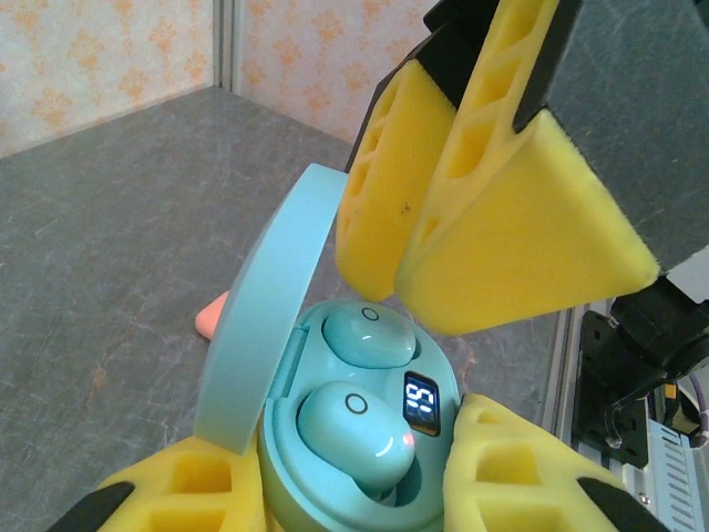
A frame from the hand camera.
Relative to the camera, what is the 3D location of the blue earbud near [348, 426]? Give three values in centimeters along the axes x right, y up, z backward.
(0.0, -2.6, -7.1)
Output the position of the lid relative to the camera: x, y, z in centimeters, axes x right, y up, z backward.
(-1.1, -0.5, -5.8)
